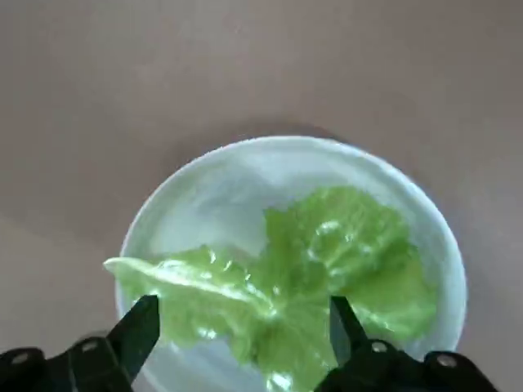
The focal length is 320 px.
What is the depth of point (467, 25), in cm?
15.0
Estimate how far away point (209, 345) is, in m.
0.200
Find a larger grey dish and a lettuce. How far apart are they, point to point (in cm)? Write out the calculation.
Larger grey dish: pixel (205, 192), depth: about 17.1 cm
Lettuce: pixel (327, 278), depth: about 16.9 cm
Offset in the image plane: about 8.0 cm
Depth offset = 17.1 - 16.9 = 0.2 cm
Distance = sqrt(offset in the image plane^2 + depth offset^2) = sqrt(8.0^2 + 0.2^2) = 8.0 cm
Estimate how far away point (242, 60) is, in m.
0.159
